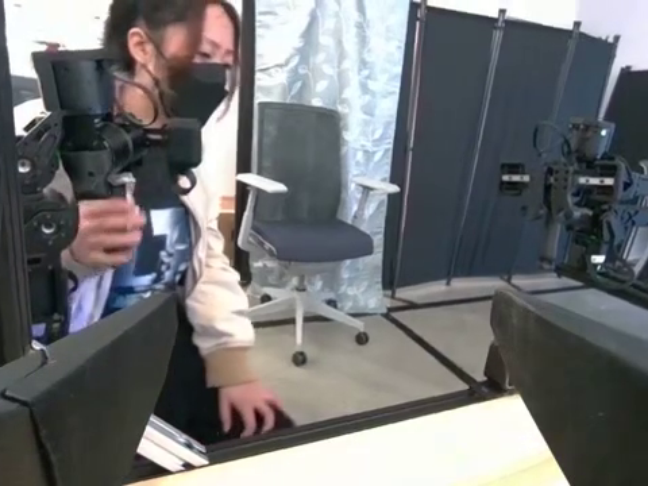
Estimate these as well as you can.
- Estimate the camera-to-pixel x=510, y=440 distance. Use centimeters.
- 39 centimetres
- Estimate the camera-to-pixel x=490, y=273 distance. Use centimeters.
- 279 centimetres
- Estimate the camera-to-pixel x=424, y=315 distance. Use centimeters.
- 253 centimetres
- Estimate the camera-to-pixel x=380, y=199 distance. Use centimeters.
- 232 centimetres
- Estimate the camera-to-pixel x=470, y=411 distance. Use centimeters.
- 43 centimetres
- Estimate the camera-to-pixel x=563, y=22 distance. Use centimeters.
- 249 centimetres
